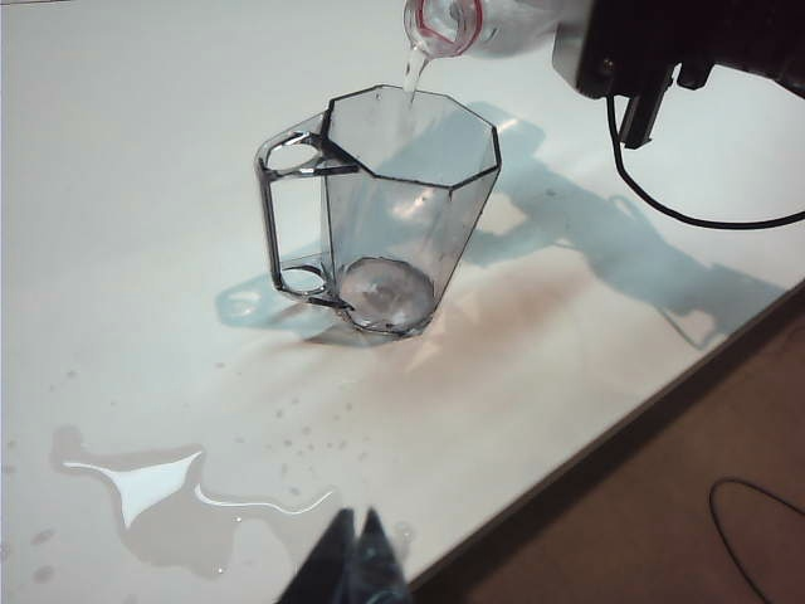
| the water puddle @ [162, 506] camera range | 22.7 cm |
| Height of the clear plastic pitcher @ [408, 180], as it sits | 10.3 cm |
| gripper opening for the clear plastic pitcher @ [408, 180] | 10.0 cm |
